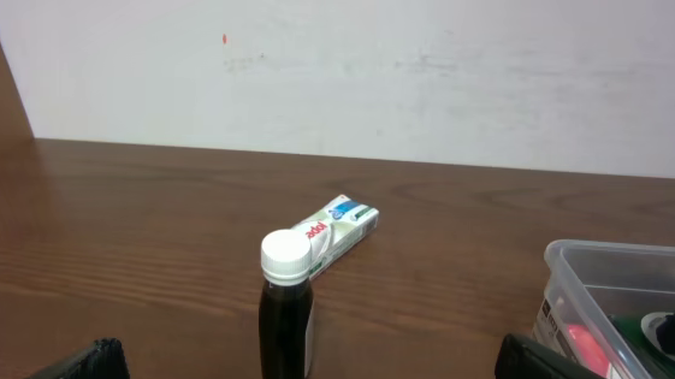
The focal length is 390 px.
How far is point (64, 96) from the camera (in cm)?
62.7
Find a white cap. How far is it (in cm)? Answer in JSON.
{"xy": [288, 256], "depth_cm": 22.6}
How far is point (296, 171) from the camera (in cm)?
56.8
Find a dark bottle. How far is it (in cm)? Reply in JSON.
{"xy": [288, 292], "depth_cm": 23.4}
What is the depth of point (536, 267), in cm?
39.1
